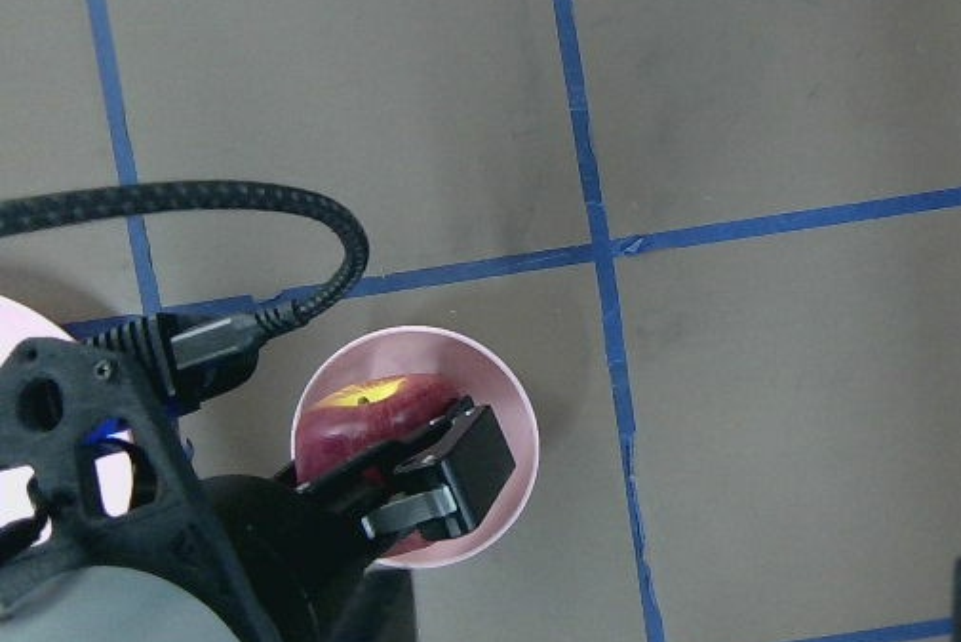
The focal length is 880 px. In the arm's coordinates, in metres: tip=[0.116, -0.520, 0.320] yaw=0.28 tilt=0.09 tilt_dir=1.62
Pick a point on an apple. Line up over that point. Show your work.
Apple: pixel (383, 416)
Spot straight below the gripper: (629, 362)
Error right in the image ~ -0.110 m
Error up in the image ~ -0.009 m
Image right, in the arm's axes = (cos(yaw), sin(yaw)) = (cos(0.28), sin(0.28)) = (0.961, 0.276)
Image up, in the arm's axes = (-sin(yaw), cos(yaw)) = (-0.276, 0.961)
Move = error right * image right + error up * image up = -0.110 * (0.961, 0.276) + (-0.009) * (-0.276, 0.961) = (-0.103, -0.039) m
Target = tip + move = (0.116, -0.520) + (-0.103, -0.039) = (0.013, -0.559) m
Distance to move = sqrt((-0.103)**2 + (-0.039)**2) = 0.110 m
Lined up before moving (within 0.02 m)? 0.110 >= 0.02, so no
